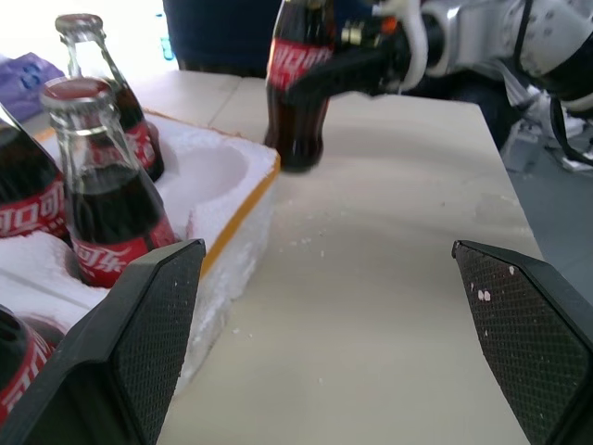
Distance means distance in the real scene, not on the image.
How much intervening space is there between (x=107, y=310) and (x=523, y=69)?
0.37 m

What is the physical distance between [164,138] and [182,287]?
9.28 inches

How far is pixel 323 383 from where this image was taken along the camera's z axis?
9.70 inches

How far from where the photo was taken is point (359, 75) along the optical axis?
29.4 cm

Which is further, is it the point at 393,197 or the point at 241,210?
the point at 393,197

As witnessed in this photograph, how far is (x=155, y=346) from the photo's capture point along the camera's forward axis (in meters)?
0.07

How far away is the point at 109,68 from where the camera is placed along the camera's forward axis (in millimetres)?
248

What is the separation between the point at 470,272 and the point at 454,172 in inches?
15.46

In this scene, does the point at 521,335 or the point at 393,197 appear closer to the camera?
the point at 521,335

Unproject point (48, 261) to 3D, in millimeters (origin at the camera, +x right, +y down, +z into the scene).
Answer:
(-137, 21, 201)

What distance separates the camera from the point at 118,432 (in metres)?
0.06

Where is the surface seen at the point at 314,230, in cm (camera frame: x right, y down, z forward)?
(1.8, 0.6, 35.9)

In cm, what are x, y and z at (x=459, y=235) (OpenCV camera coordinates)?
(16.2, 1.2, 36.4)

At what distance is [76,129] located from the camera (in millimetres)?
159

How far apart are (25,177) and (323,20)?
0.23 m

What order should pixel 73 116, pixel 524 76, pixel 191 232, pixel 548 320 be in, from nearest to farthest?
1. pixel 548 320
2. pixel 73 116
3. pixel 191 232
4. pixel 524 76

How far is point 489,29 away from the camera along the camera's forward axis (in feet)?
0.98

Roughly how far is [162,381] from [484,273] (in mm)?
75

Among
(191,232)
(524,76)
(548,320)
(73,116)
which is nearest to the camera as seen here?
(548,320)

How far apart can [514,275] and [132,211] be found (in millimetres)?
170

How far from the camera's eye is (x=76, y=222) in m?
0.18

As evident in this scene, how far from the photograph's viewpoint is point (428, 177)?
438 mm

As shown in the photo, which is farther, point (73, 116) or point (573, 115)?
point (573, 115)
